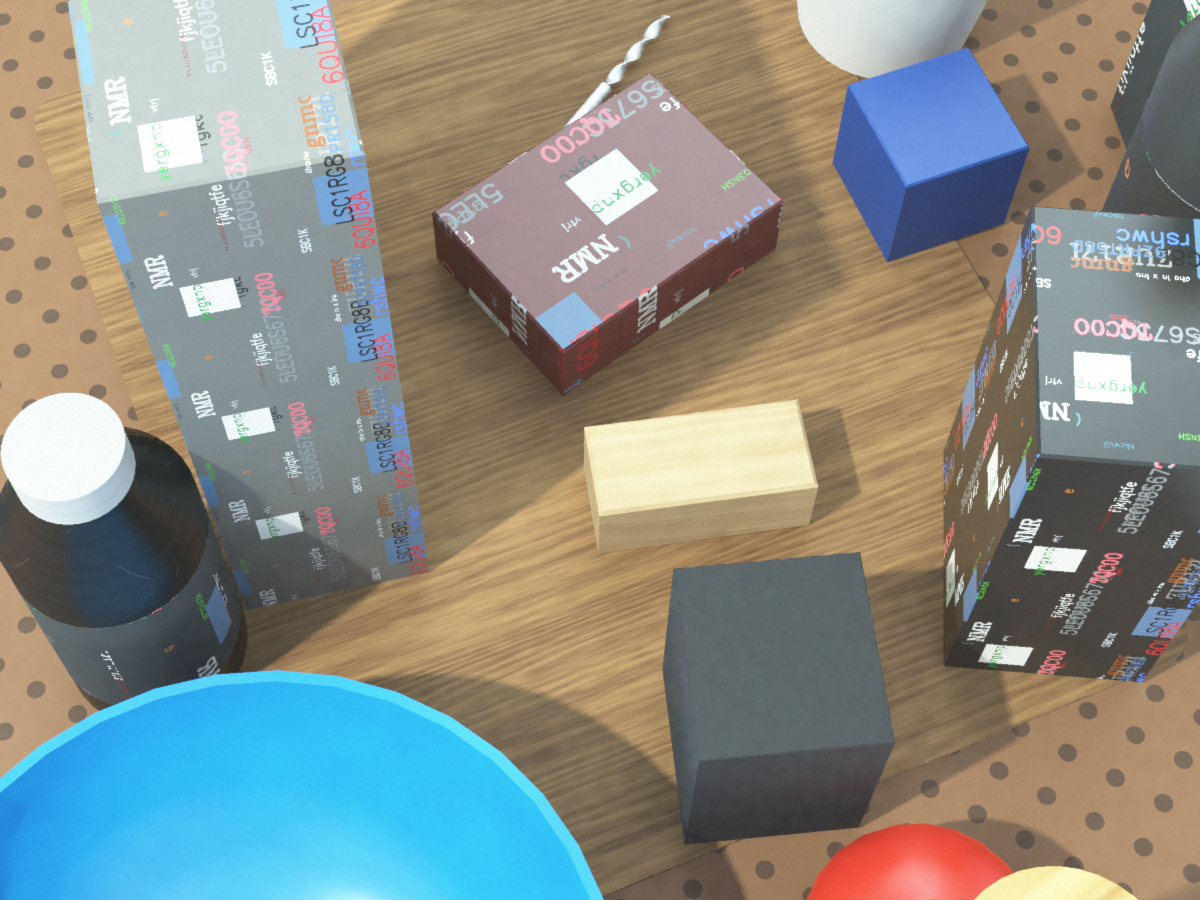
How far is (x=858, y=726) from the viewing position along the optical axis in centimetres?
50.3

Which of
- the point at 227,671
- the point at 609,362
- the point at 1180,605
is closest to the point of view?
the point at 1180,605

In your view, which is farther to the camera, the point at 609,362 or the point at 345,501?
the point at 609,362

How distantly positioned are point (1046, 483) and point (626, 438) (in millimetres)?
151

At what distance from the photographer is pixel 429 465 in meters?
0.620

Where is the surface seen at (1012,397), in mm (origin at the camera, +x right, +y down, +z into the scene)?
(107, -14, 510)

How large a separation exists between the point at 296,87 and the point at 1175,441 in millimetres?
223

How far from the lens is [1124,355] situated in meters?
0.483

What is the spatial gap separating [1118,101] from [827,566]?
0.818ft

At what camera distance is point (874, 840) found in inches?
20.40

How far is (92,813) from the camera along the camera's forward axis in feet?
1.733

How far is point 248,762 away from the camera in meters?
0.538

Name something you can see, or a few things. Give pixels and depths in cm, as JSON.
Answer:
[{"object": "block", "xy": [699, 476], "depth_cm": 58.7}]

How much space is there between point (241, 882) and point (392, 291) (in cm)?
20.3

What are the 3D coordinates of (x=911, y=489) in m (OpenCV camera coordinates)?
(0.098, 0.012, 0.618)

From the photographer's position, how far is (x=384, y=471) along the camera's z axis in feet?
1.766

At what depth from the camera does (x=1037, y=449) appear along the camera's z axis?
471mm
